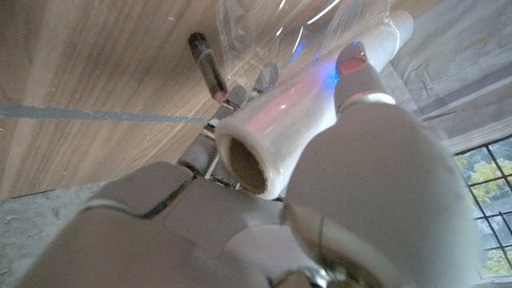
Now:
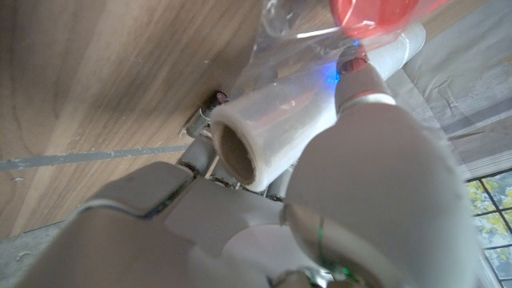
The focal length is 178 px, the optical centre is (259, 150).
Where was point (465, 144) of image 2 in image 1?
[439, 124]
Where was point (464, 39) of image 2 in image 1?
[440, 23]
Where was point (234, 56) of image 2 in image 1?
[200, 16]
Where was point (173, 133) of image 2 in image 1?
[151, 98]
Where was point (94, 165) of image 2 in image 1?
[75, 125]
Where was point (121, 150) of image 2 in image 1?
[99, 111]
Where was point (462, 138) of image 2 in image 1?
[436, 119]
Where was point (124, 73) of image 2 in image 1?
[91, 20]
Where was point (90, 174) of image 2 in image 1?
[71, 135]
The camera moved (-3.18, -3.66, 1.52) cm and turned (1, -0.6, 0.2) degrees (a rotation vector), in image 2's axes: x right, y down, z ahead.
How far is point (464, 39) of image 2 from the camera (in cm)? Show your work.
Match in image 1: (440, 23)
Lens distortion: small, but non-square pixels can throw off triangulation
Depth ≈ 37.6 cm
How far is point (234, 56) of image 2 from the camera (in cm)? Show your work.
Match in image 1: (200, 16)
Lens distortion: small, but non-square pixels can throw off triangulation
Depth ≈ 14.9 cm
